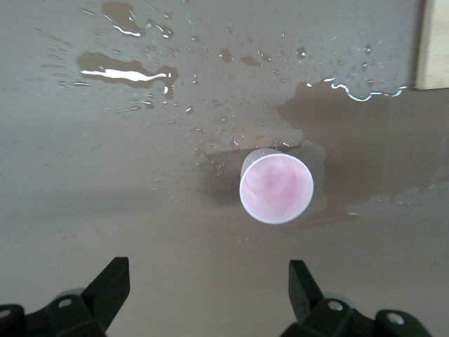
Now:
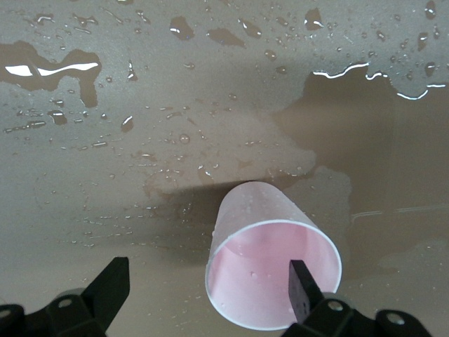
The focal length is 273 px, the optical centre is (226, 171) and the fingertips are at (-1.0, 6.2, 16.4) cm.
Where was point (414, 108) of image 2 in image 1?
[363, 106]
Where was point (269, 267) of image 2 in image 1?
[273, 199]
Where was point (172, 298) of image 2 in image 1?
[207, 230]
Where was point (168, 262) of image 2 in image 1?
[206, 203]
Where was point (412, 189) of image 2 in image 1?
[365, 158]
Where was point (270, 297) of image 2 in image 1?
[273, 210]
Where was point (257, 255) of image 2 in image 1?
[266, 194]
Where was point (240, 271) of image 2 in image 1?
[255, 200]
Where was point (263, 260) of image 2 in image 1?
[269, 196]
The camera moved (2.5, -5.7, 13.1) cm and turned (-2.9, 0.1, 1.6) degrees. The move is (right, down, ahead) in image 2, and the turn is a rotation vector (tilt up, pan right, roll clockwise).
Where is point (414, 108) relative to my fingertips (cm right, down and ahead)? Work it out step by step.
Same point in image 1: (363, 106)
Lens distortion: small
Without the rotation = (363, 106) rotated by (2.9, -0.1, -1.6) degrees = (362, 87)
Shift in x = 362 - 414 = -52 px
Pixels from centre = 362 - 226 = 136 px
Depth = (focal length · move right - pixels from centre · move ahead) / shift = (273 · 2.5 - 136 · 13.1) / (-52) = (682.5 - 1781.6) / (-52) = -1099.1 / (-52) = 21.1 cm
Right of the camera ≈ 14.7 cm
Down from the camera ≈ -5.0 cm
From the fingertips = (right, down, depth) - fingertips = (14.7, -5.0, 21.1) - (-1.0, 6.2, 16.4) = (15.7, -11.2, 4.7) cm
Would the fingertips close on that exact spot? no
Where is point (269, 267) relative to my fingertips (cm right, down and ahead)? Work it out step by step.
Same point in image 1: (273, 199)
Lens distortion: small
Without the rotation = (273, 199) rotated by (2.9, -0.1, -1.6) degrees = (273, 184)
Shift in y = 184 - 267 = -83 px
Pixels from centre = 184 - 171 = 13 px
Depth = (focal length · move down - pixels from centre · move ahead) / shift = (273 · (-5.7) - 13 · 13.1) / (-83) = (-1556.1 - 170.3) / (-83) = -1726.4 / (-83) = 20.8 cm
Right of the camera = (x - centre x) · depth / focal length = (269 - 226) · 20.8 / 273 = 3.3 cm
Down from the camera = (y - centre y) · depth / focal length = (267 - 171) · 20.8 / 273 = 7.3 cm
From the fingertips = (right, down, depth) - fingertips = (3.3, 7.3, 20.8) - (-1.0, 6.2, 16.4) = (4.3, 1.1, 4.4) cm
Would the fingertips close on that exact spot? no
